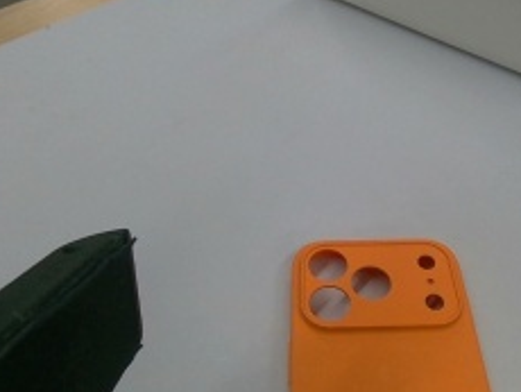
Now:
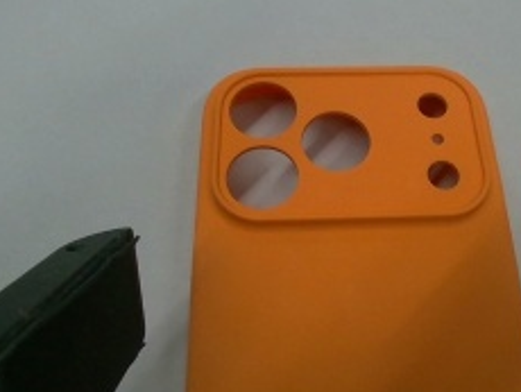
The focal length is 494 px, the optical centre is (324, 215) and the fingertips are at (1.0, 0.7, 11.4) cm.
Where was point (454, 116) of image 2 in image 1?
[439, 268]
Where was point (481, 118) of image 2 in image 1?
[455, 269]
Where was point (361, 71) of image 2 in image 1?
[384, 242]
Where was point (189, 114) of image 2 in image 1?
[280, 267]
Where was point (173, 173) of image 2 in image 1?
[272, 301]
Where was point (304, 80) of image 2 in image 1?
[351, 248]
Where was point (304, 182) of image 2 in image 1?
[354, 305]
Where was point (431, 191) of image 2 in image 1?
[428, 311]
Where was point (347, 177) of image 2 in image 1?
[378, 303]
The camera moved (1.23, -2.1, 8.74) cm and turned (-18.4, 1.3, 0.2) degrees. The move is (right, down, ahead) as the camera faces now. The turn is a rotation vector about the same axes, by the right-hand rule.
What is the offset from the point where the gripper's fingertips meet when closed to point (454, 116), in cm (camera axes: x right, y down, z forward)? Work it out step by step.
Match in image 1: (439, 268)
Lens distortion: small
Without the rotation = (439, 268) rotated by (18.4, -1.3, -0.2) degrees = (429, 107)
Disparity in x = 429 - 454 = -25 px
Pixels from centre = 429 - 324 = 105 px
Depth = (focal length * move right - pixels from centre * move ahead) / disparity = (494 * 1.23 - 105 * 8.74) / (-25) = (607.62 - 917.7) / (-25) = -310.08 / (-25) = 12.4 cm
Right of the camera = (x - centre x) * depth / focal length = (454 - 324) * 12.4 / 494 = 3.3 cm
Down from the camera = (y - centre y) * depth / focal length = (116 - 215) * 12.4 / 494 = -2.5 cm
Offset = (right, down, depth) - fingertips = (3.3, -2.5, 12.4) - (1.0, 0.7, 11.4) = (2.3, -3.2, 1.0) cm
Between the fingers? no
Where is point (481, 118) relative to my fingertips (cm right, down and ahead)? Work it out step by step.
Match in image 1: (455, 269)
Lens distortion: small
Without the rotation = (455, 269) rotated by (18.4, -1.3, -0.2) degrees = (445, 108)
Disparity in x = 445 - 481 = -36 px
Pixels from centre = 445 - 324 = 121 px
Depth = (focal length * move right - pixels from centre * move ahead) / disparity = (494 * 1.23 - 121 * 8.74) / (-36) = (607.62 - 1057.54) / (-36) = -449.92 / (-36) = 12.5 cm
Right of the camera = (x - centre x) * depth / focal length = (481 - 324) * 12.5 / 494 = 4.0 cm
Down from the camera = (y - centre y) * depth / focal length = (118 - 215) * 12.5 / 494 = -2.5 cm
Offset = (right, down, depth) - fingertips = (4.0, -2.5, 12.5) - (1.0, 0.7, 11.4) = (3.0, -3.2, 1.1) cm
Between the fingers? no
